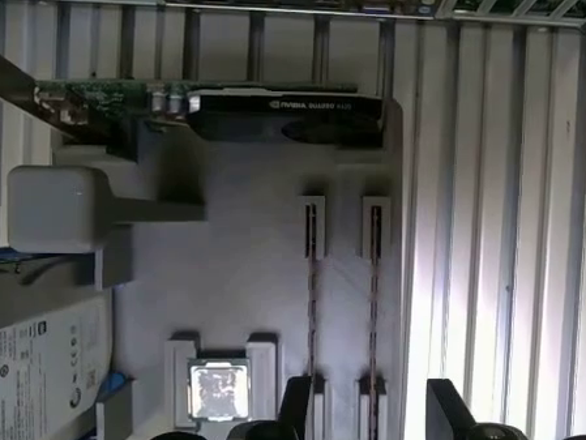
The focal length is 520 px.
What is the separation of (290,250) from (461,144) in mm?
119

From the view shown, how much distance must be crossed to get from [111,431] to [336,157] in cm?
19.7

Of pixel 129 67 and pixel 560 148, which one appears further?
pixel 129 67

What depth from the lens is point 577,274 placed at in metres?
0.295

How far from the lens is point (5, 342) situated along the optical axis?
0.731 feet

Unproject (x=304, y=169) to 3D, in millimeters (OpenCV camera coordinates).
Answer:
(7, -30, 303)

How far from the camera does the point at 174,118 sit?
0.258 m

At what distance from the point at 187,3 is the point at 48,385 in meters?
0.217

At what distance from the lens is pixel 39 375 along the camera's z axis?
24.4cm

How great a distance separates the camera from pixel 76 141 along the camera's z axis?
27.9cm

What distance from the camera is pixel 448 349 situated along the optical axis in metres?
0.302

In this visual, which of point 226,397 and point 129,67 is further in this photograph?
point 129,67

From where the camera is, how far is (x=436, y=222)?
0.987 ft

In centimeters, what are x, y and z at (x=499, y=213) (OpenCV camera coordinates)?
(12.3, -0.4, 29.8)

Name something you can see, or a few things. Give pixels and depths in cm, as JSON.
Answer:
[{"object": "square chip", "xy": [218, 388], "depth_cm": 29.8}, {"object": "ram", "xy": [373, 307], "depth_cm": 29.8}, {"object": "gray holder", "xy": [244, 268], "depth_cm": 30.7}]

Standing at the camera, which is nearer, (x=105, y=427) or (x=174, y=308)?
(x=105, y=427)

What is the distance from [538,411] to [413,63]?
0.732 feet

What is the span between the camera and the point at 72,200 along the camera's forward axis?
0.573 ft
